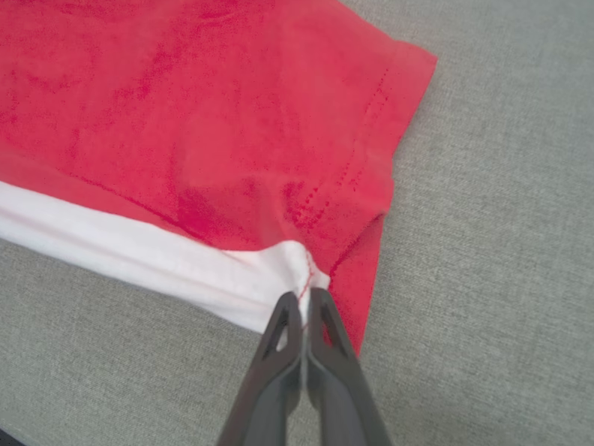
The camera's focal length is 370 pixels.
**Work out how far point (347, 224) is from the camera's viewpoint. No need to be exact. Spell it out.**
Fourteen centimetres

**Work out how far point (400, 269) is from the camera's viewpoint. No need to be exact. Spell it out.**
Fourteen centimetres

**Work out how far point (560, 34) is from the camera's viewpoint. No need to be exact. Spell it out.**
Sixteen centimetres

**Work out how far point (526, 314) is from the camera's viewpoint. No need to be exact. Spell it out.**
Thirteen centimetres

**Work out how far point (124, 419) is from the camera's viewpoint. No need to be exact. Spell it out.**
Fifteen centimetres

